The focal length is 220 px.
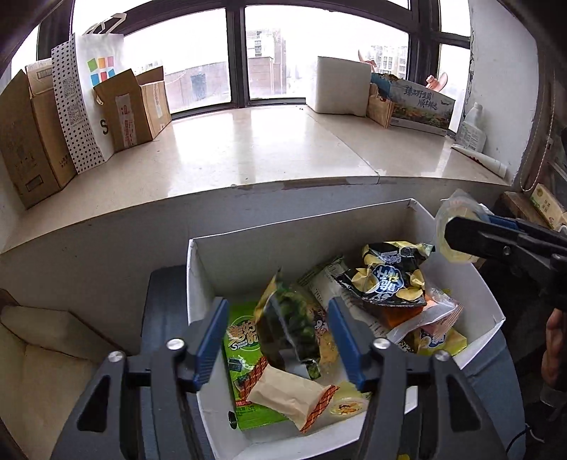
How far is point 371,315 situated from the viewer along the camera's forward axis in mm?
207

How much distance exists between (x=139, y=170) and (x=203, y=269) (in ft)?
0.830

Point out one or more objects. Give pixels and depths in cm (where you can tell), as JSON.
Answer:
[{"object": "white box", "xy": [198, 283], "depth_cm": 20.2}, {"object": "green packet", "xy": [291, 326]}]

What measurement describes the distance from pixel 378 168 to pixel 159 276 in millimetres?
393

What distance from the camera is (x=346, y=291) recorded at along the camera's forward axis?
0.229 m

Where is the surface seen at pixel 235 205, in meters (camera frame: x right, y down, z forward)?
(-0.058, -0.052, 0.274)

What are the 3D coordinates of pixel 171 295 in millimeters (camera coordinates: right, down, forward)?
(-165, 77, 299)

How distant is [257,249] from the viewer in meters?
0.239

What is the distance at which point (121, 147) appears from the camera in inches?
16.76

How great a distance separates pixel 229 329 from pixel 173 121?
0.682m

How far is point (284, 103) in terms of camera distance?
64.3cm

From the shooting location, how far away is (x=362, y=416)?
15.6cm

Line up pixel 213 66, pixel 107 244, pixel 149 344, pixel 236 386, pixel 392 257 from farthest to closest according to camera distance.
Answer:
pixel 213 66, pixel 107 244, pixel 149 344, pixel 392 257, pixel 236 386

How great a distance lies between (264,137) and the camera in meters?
0.382

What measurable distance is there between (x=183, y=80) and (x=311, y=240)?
0.729m

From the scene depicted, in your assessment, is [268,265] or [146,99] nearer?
[268,265]

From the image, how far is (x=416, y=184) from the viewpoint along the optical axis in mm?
297
